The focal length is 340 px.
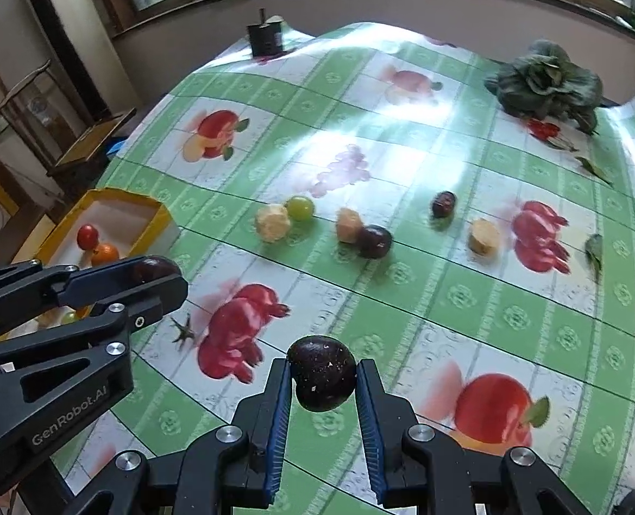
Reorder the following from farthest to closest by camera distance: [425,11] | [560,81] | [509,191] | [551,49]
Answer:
[425,11]
[551,49]
[560,81]
[509,191]

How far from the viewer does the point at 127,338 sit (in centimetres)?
11.1

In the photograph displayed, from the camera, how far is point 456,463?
0.06 meters

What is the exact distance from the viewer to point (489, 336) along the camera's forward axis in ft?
0.73

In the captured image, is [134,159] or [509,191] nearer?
[509,191]

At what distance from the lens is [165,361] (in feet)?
0.84

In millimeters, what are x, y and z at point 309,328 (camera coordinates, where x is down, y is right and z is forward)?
(54, -6, 253)

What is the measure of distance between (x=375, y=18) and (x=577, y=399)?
53.76 inches

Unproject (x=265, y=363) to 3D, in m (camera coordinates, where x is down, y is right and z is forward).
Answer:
(0.080, -0.039, 0.240)

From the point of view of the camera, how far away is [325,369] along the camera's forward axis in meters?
0.11

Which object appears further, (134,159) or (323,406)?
(134,159)

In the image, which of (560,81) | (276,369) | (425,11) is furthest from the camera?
(425,11)

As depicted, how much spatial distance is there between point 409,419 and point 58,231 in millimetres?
468

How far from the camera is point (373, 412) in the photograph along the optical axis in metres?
0.09

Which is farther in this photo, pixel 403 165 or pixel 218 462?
pixel 403 165

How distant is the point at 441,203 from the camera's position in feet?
0.92

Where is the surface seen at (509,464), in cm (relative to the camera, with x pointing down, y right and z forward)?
(4.8, 4.6, 5.8)

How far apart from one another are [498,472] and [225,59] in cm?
63.7

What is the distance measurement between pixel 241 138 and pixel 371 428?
399mm

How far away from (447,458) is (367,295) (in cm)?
19.9

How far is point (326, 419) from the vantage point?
0.685 feet

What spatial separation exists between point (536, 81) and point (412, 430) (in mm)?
476

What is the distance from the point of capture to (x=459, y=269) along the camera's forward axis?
0.26 m
